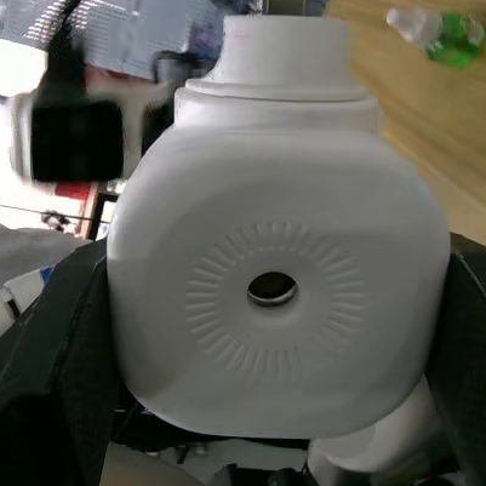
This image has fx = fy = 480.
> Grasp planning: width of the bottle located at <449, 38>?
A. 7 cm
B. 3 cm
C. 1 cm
B
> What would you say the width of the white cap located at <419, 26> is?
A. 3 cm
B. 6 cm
A
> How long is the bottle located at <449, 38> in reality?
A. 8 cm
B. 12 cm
A
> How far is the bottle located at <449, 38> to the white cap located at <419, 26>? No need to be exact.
3 cm.
